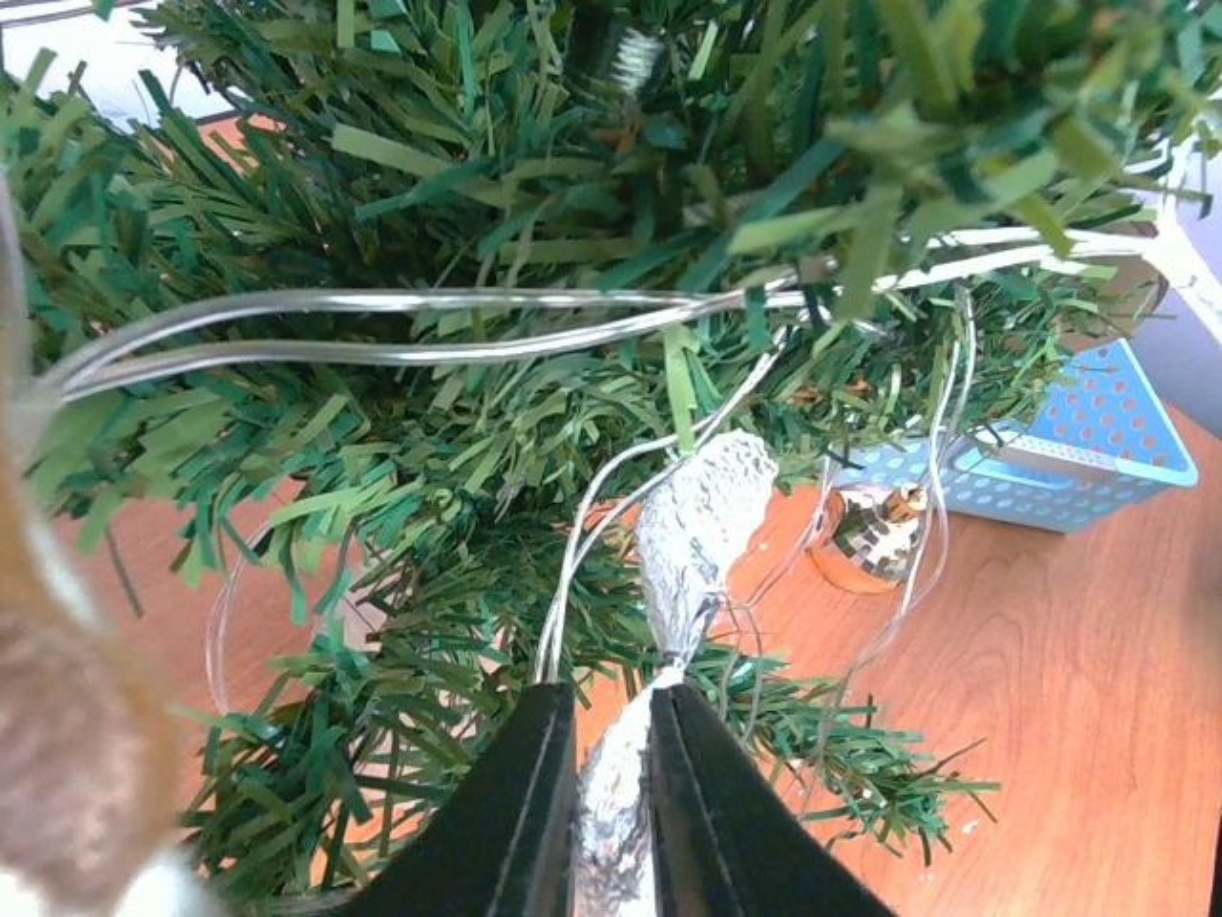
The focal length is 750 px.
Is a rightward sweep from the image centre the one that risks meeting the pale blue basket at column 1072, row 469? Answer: yes
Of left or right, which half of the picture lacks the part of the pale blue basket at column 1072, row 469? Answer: left
